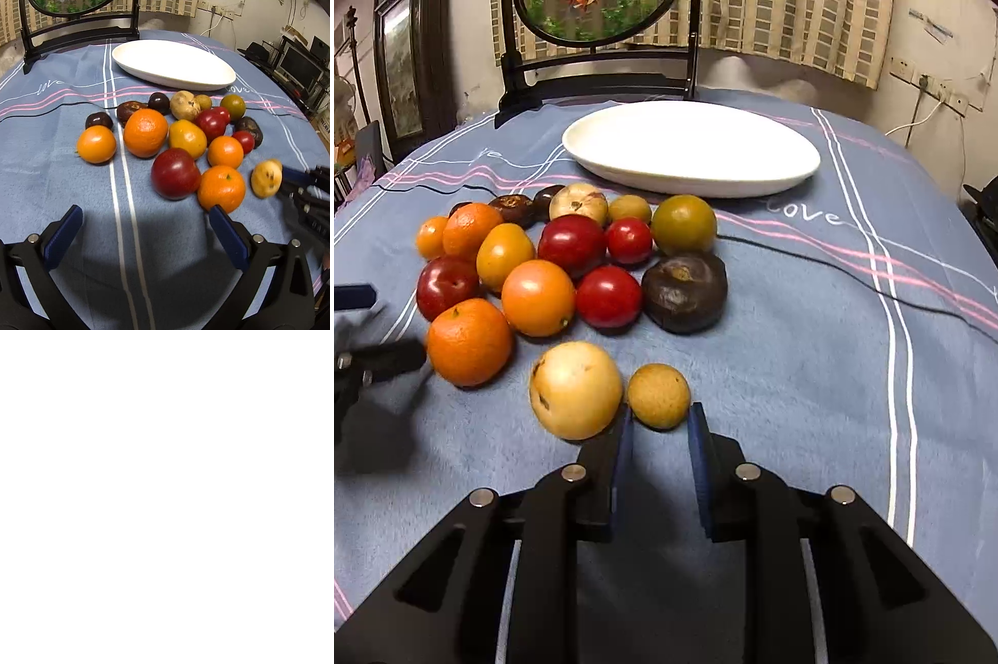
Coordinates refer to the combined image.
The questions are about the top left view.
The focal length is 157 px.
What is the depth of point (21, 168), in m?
0.14
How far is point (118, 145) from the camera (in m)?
0.17
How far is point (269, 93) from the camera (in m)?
0.27
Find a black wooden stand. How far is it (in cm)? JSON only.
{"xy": [80, 37], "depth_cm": 33.2}
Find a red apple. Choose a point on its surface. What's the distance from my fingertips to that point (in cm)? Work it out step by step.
Where the fingertips would meet: pixel (144, 202), depth ≈ 13.1 cm
Red apple: pixel (174, 173), depth ≈ 11.4 cm
Forward = object depth - fingertip depth = 11.4 - 13.1 = -1.7 cm
Right of the fingertips ≈ 2.2 cm
Down from the fingertips ≈ -2.6 cm
Straight-line distance = √(forward² + right² + down²) = √((-1.7)² + 2.2² + (-2.6)²) = 3.8 cm
